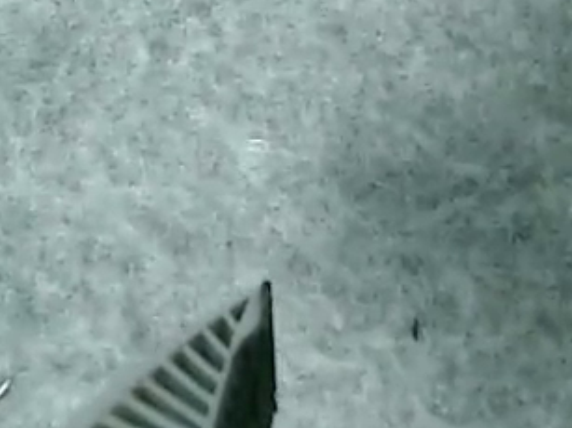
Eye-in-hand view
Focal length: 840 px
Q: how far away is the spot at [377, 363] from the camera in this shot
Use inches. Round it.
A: Around 7 in
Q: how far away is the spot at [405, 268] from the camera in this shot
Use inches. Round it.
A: Around 7 in
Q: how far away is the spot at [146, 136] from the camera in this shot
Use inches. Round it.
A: Around 7 in
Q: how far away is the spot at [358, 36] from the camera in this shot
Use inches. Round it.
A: Around 7 in
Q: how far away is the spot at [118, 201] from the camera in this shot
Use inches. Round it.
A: Around 7 in
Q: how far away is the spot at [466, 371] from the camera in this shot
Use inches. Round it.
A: Around 7 in
